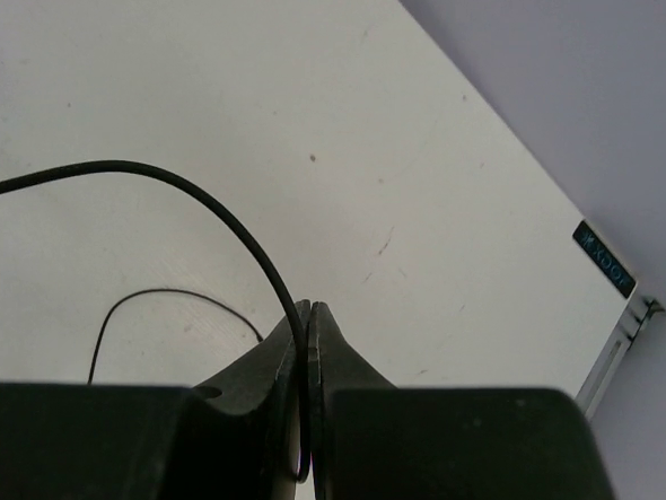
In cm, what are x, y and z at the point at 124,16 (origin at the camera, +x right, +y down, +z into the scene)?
(-18.8, -21.1, 39.9)

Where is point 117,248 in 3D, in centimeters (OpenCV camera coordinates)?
(-17.6, -0.1, 36.0)

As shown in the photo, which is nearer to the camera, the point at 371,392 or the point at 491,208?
the point at 371,392

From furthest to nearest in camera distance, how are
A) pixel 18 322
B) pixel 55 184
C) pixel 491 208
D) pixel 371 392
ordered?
pixel 491 208 > pixel 55 184 > pixel 18 322 > pixel 371 392

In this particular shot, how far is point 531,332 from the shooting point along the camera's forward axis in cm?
48.3

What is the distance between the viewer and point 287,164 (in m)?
0.42

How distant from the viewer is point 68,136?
1.194 feet

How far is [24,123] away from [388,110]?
33.5cm

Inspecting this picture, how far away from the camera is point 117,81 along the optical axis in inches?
15.20

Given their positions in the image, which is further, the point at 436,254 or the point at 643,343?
the point at 643,343

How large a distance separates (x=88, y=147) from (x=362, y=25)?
0.31 meters

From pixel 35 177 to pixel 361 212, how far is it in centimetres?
28.2

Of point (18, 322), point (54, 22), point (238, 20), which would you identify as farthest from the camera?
point (238, 20)

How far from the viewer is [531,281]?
496mm

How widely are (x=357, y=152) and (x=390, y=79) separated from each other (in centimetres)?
9.8

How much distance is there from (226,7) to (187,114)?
12.2 cm

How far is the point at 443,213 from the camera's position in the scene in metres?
0.47

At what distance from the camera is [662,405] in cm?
48.1

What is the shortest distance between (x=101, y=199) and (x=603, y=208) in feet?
1.76

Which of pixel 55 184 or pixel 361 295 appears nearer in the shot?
pixel 55 184

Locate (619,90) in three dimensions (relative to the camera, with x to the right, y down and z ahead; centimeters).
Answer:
(27.2, -15.1, 42.4)

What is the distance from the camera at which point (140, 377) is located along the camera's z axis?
346 millimetres

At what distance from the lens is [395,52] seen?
0.49 meters
